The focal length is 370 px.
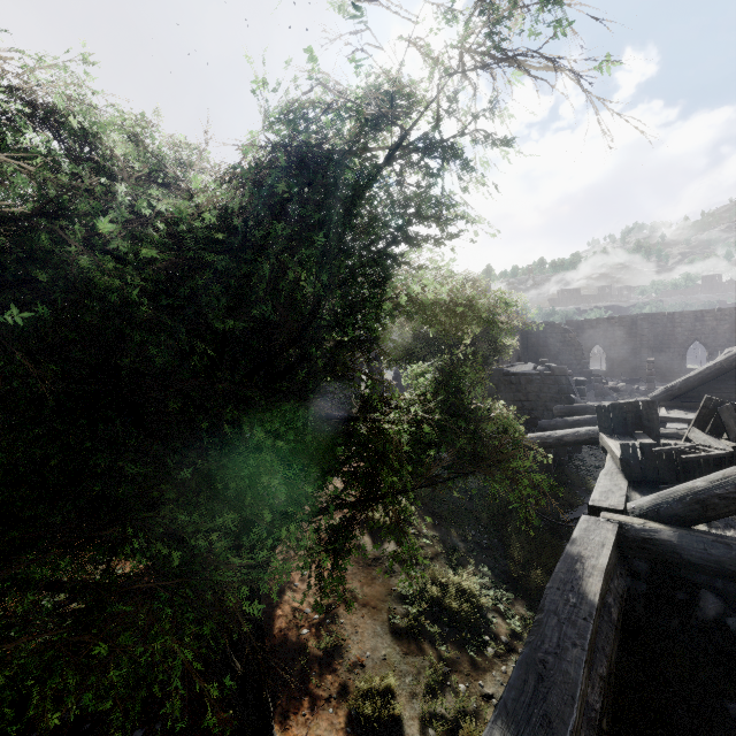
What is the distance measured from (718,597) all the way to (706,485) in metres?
5.31

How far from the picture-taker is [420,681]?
552 centimetres

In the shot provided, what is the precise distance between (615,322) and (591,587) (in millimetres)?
44261

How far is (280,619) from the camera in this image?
240 inches

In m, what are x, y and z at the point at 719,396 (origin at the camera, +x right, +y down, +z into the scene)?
(10.24, 0.82, 10.73)

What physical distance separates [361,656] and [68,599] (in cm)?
511

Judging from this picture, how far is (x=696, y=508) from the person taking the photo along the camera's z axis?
4.02 meters

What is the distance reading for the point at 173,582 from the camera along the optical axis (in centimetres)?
185

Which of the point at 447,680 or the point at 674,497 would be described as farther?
the point at 447,680

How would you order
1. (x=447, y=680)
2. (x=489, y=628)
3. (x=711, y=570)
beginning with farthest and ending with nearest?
(x=489, y=628), (x=447, y=680), (x=711, y=570)

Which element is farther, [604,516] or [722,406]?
[722,406]

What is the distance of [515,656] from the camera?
6145 mm

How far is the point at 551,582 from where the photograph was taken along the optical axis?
11.0ft

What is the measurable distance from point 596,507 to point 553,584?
2.02 meters

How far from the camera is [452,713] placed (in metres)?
5.20

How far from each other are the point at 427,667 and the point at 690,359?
85040mm

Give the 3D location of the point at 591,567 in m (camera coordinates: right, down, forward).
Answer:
(2.16, 1.92, 3.55)

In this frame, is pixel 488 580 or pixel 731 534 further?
pixel 488 580

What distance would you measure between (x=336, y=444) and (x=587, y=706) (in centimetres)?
279

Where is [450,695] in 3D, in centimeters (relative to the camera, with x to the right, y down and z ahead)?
(121, 483, 543)

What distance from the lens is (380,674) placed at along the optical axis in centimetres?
558

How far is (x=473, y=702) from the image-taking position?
538 centimetres

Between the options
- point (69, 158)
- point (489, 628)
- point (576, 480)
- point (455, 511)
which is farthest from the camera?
point (576, 480)
